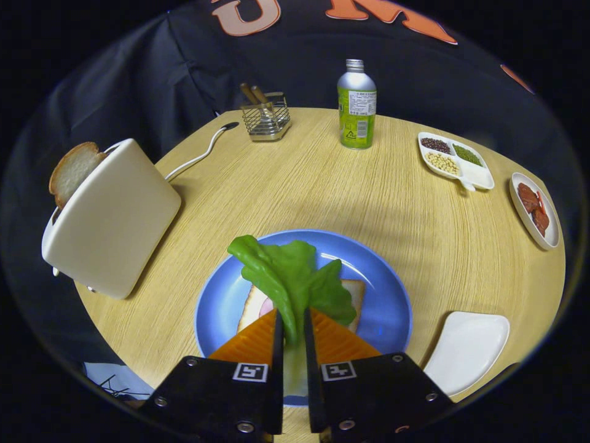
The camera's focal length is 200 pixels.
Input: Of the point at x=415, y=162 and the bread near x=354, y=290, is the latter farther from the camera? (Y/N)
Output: N
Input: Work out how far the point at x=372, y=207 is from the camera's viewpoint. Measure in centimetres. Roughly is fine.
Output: 26
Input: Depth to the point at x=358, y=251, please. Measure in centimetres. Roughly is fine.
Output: 19
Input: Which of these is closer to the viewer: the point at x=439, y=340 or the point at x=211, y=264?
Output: point at x=439, y=340
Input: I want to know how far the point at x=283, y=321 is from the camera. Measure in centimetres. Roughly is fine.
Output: 12
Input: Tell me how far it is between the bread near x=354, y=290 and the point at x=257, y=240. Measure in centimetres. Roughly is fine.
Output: 11
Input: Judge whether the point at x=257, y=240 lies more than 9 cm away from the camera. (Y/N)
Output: Y
